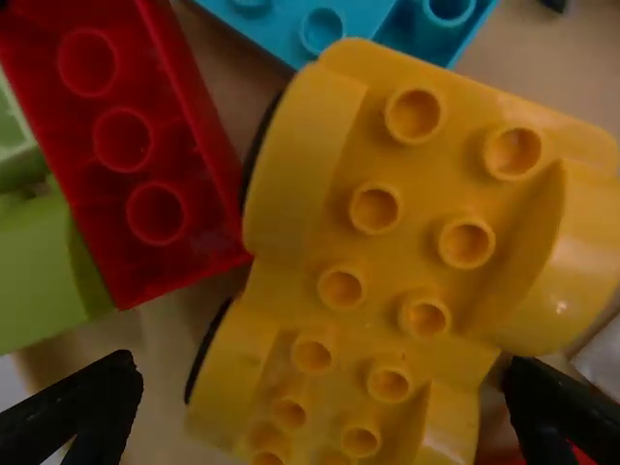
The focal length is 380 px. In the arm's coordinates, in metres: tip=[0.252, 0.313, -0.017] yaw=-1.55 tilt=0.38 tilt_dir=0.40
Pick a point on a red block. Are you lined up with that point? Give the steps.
Red block: pixel (146, 145)
Spot straight below the gripper: (320, 373)
Offset right in the image ≈ -0.035 m
Offset up in the image ≈ 0.055 m
Image right, in the arm's axes = (cos(yaw), sin(yaw)) = (cos(-1.55), sin(-1.55)) = (0.021, -1.000)
Image up, in the arm's axes = (-sin(yaw), cos(yaw)) = (1.000, 0.021)
Move = offset right * image right + offset up * image up = -0.035 * (0.021, -1.000) + 0.055 * (1.000, 0.021) = (0.054, 0.036) m
Goal = tip + move = (0.252, 0.313) + (0.054, 0.036) = (0.306, 0.349) m
Distance to move = sqrt(0.054^2 + 0.036^2) = 0.065 m
Lined up (within 0.02 m)? 0.065 >= 0.02, so no
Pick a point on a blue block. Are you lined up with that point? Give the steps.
Blue block: pixel (320, 23)
Spot straight below the gripper: (320, 373)
Offset right in the image ≈ 0.002 m
Offset up in the image ≈ 0.077 m
Image right, in the arm's axes = (cos(yaw), sin(yaw)) = (cos(-1.55), sin(-1.55)) = (0.021, -1.000)
Image up, in the arm's axes = (-sin(yaw), cos(yaw)) = (1.000, 0.021)
Move = offset right * image right + offset up * image up = 0.002 * (0.021, -1.000) + 0.077 * (1.000, 0.021) = (0.077, 0.000) m
Goal = tip + move = (0.252, 0.313) + (0.077, 0.000) = (0.329, 0.313) m
Distance to move = sqrt(0.077^2 + 0.000^2) = 0.077 m
Lined up (within 0.02 m)? 0.077 >= 0.02, so no
